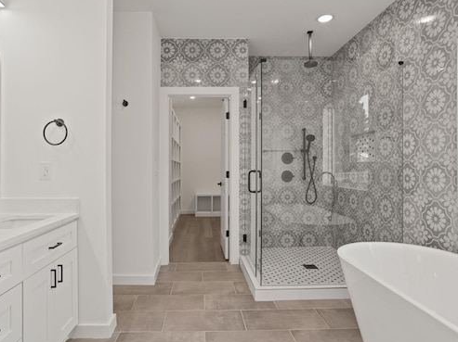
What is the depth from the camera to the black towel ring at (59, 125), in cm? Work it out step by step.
Edges: (55, 118), (55, 146)
Actual size across the view ≈ 18.4 cm
Size in pixels = 146 − 118 = 28 px
Focal length ≈ 290 px
Distance from the camera = focal length × actual size / size in pixels = 290 × 18.4 / 28 = 190.6 cm
